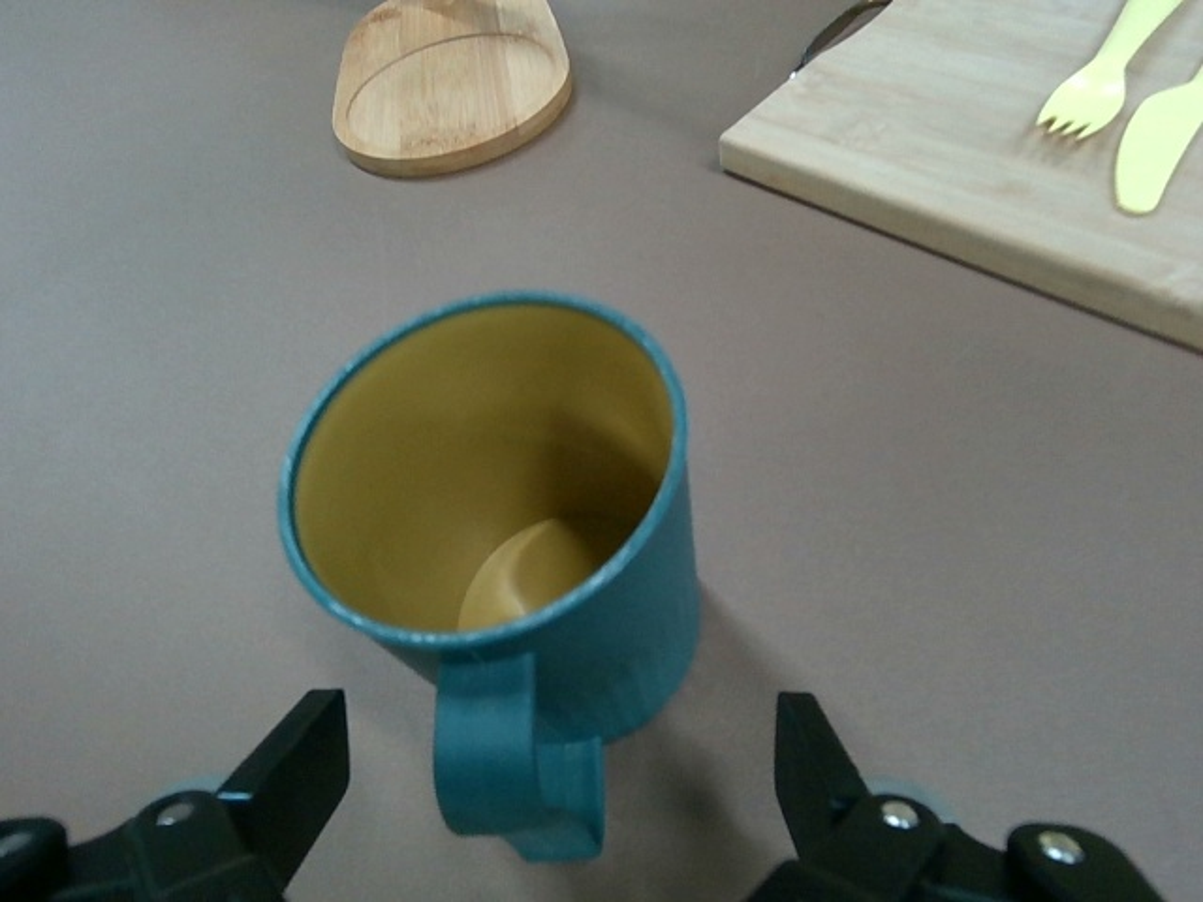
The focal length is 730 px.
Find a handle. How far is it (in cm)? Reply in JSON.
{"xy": [515, 784], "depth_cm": 12.1}
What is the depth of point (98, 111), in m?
0.490
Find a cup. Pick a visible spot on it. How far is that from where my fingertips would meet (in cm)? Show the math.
Where the fingertips would meet: pixel (561, 734), depth: about 16.4 cm
Cup: pixel (485, 483), depth: about 21.0 cm
Ahead = object depth - fingertip depth = 21.0 - 16.4 = 4.6 cm
Right of the fingertips: about -2.5 cm
Down from the fingertips: about -5.5 cm
Distance = sqrt(ahead^2 + right^2 + down^2) = sqrt(4.6^2 + (-2.5)^2 + (-5.5)^2) = 7.6 cm
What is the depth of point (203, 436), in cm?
29.5
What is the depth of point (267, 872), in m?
0.086
